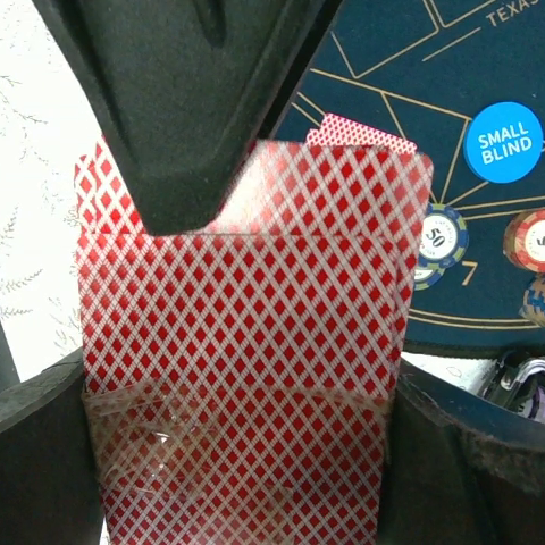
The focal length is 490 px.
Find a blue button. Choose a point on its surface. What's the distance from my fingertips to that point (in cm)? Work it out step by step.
Where the fingertips would meet: pixel (234, 338), depth ≈ 14.9 cm
Blue button: pixel (504, 133), depth ≈ 30.9 cm
Forward = object depth - fingertip depth = 30.9 - 14.9 = 16.0 cm
Right of the fingertips ≈ 17.0 cm
Down from the fingertips ≈ -11.0 cm
Total distance = sqrt(forward^2 + right^2 + down^2) = sqrt(16.0^2 + 17.0^2 + (-11.0)^2) = 25.8 cm
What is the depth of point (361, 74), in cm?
30.3
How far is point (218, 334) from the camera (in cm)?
9.7
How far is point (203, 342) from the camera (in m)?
0.097
